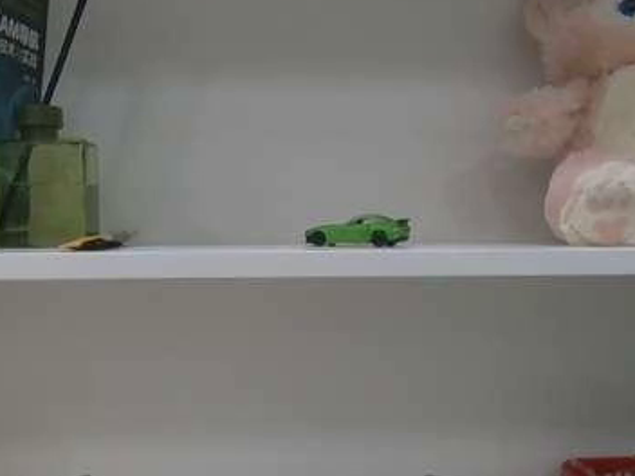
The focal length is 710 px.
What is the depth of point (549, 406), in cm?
74.7
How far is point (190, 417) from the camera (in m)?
0.74
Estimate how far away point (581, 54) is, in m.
0.61
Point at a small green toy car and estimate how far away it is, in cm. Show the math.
Pixel: (383, 231)
Endpoints: (305, 230), (410, 230)
Apparent size = 410 - 305 = 105 px
Physical size ≈ 8.1 cm
Depth = focal length * physical size / apparent size = 710 * 8.1 / 105 = 54.8 cm
